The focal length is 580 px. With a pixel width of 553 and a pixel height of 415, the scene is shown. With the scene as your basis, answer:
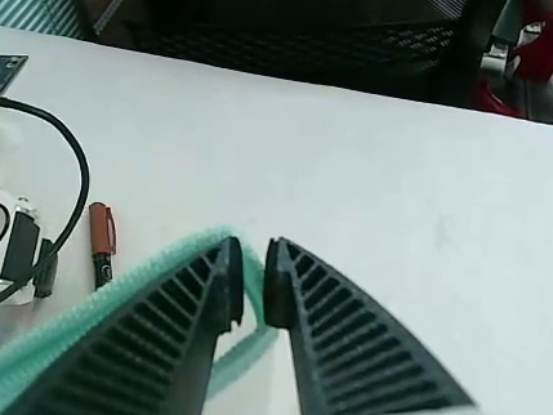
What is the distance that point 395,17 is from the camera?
2.039 feet

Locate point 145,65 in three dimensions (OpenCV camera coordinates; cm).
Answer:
(-11.7, -12.7, 51.4)

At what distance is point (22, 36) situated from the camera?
0.540 m

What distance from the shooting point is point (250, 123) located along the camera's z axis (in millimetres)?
472

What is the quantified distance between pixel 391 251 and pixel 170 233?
15.4 cm

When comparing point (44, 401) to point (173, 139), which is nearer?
point (44, 401)

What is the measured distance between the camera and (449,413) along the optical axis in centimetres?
8.5

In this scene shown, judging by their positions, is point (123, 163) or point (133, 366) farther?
point (123, 163)

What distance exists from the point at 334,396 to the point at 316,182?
34.8 cm

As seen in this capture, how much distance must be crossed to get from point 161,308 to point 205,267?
17 millimetres

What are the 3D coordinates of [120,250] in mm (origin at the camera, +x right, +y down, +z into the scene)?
(-107, 29, 403)

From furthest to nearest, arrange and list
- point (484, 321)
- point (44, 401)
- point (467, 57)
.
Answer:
point (467, 57), point (484, 321), point (44, 401)

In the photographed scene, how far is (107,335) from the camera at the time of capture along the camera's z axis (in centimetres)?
10.5

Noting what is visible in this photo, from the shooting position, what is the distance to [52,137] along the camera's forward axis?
465 millimetres

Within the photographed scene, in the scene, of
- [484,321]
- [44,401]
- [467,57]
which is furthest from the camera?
[467,57]

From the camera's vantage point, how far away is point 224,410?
1.115 feet

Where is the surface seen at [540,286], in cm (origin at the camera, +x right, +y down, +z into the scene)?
(17.4, 5.2, 38.3)

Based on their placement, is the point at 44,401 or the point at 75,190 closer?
the point at 44,401

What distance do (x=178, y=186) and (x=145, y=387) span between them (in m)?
0.345

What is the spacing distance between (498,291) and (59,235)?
30.0 centimetres

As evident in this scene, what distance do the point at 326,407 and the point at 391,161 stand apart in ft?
1.217

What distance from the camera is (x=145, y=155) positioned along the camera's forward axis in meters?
0.452

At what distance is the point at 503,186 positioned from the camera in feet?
1.413
